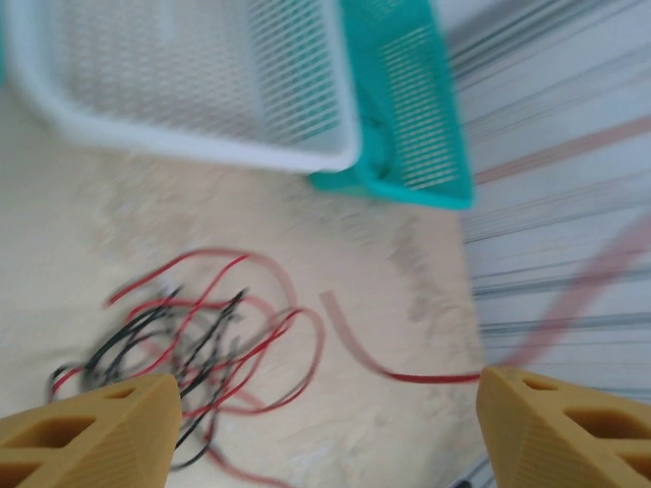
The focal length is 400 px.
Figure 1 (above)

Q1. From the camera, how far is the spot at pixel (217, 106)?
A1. About 40 centimetres

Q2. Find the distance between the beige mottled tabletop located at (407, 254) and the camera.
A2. About 60 centimetres

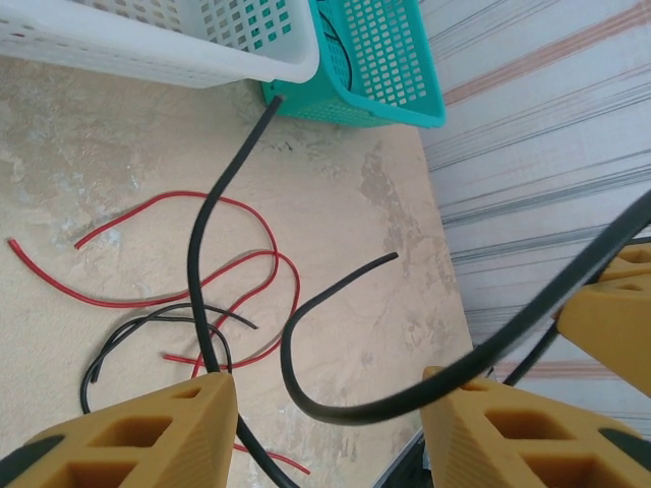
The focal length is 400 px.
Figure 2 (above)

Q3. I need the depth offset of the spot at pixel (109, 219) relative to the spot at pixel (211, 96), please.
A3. About -9 centimetres

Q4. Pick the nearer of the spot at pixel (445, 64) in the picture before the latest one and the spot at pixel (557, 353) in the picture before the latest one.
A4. The spot at pixel (445, 64) in the picture before the latest one

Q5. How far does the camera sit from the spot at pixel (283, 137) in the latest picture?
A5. About 42 centimetres

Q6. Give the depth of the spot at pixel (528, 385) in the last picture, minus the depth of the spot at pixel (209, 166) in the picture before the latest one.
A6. 34 centimetres

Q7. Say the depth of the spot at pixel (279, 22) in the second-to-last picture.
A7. About 42 centimetres

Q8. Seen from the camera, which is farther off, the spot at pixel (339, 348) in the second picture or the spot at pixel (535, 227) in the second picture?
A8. The spot at pixel (535, 227) in the second picture

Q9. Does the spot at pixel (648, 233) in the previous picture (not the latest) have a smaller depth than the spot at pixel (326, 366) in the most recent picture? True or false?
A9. False

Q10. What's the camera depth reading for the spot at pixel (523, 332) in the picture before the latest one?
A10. About 73 centimetres

